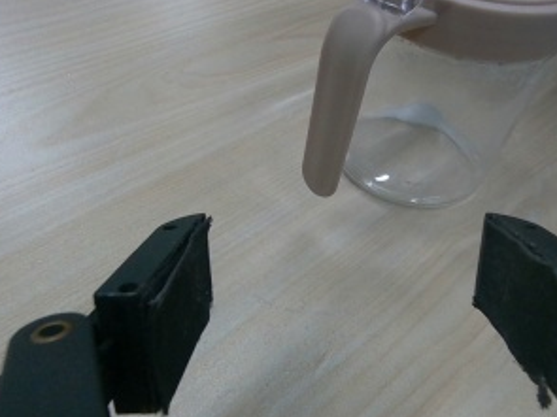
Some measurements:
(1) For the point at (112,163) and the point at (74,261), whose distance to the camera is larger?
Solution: point at (112,163)
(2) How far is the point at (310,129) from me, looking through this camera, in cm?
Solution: 14.8
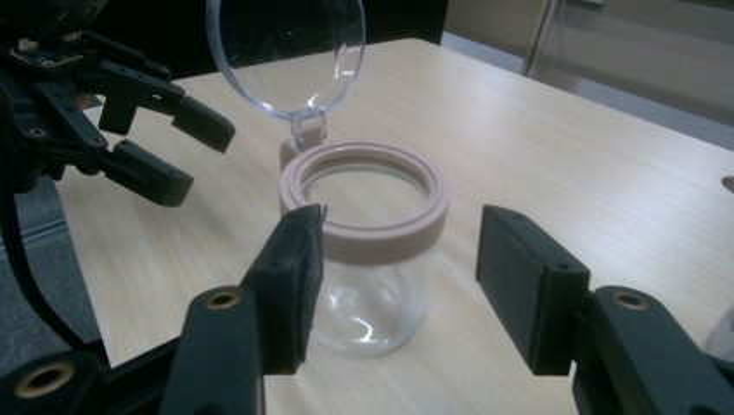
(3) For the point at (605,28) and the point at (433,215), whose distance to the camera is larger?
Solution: point at (605,28)
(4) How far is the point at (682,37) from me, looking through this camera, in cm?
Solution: 123.3
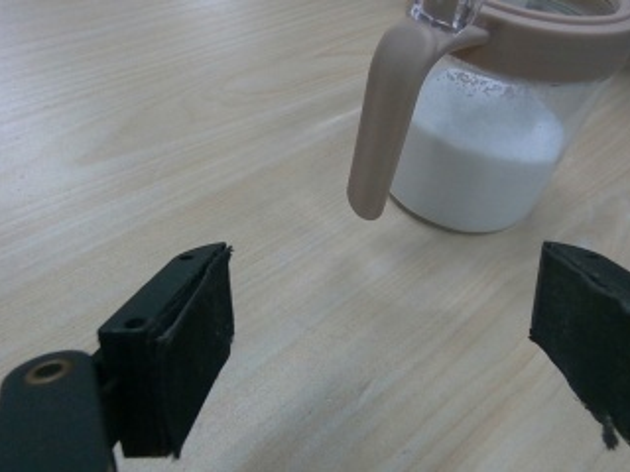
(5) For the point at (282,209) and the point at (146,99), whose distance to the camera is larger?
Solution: point at (146,99)
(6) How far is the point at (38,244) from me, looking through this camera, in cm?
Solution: 17.5
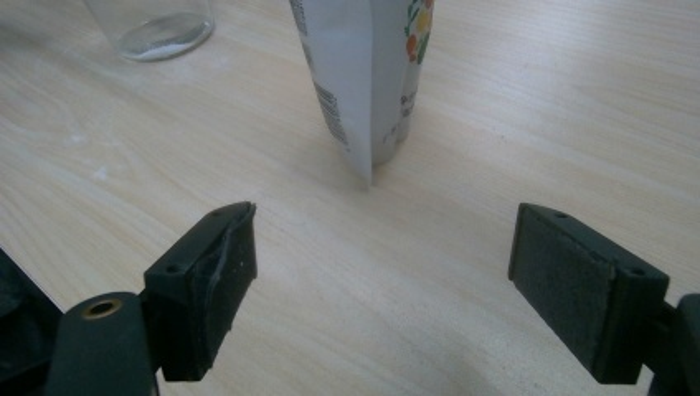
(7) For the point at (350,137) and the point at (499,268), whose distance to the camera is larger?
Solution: point at (350,137)
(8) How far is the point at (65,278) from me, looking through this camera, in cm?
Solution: 16.0
